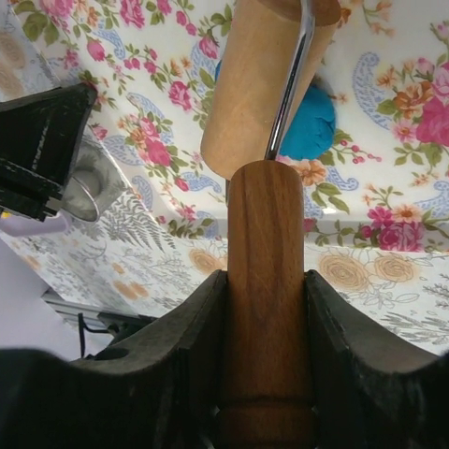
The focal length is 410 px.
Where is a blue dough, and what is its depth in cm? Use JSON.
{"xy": [307, 142], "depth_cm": 22.1}
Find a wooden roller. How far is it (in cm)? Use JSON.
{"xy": [266, 25], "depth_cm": 14.9}
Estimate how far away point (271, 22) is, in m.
0.148
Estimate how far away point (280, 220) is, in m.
0.133
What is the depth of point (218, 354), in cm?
12.3
